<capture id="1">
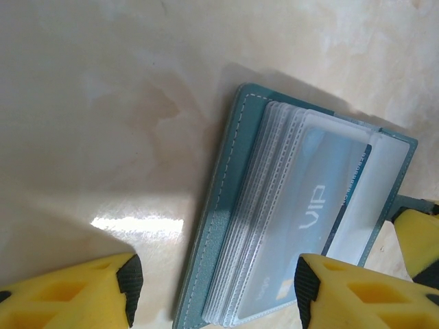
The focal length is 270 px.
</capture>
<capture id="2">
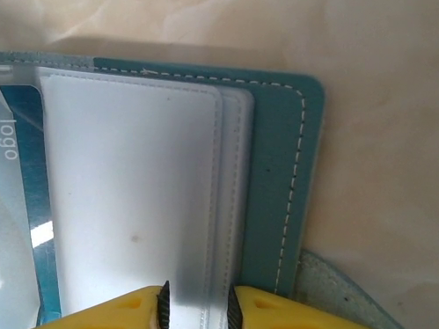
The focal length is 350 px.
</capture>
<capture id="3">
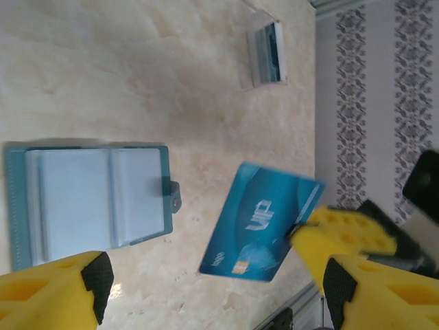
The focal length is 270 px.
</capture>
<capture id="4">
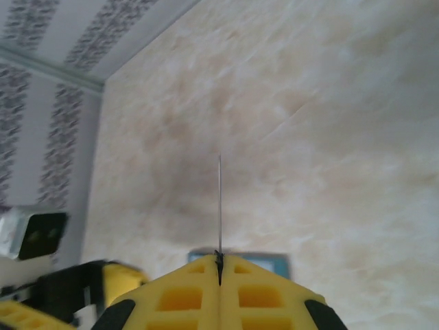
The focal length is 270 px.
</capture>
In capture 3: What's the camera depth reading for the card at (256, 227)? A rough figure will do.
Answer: 161 mm.
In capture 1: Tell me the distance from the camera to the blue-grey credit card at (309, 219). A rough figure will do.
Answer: 117 mm.
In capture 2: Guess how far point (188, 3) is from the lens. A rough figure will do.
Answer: 79 mm.
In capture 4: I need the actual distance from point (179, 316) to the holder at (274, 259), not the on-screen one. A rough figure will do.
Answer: 237 mm.
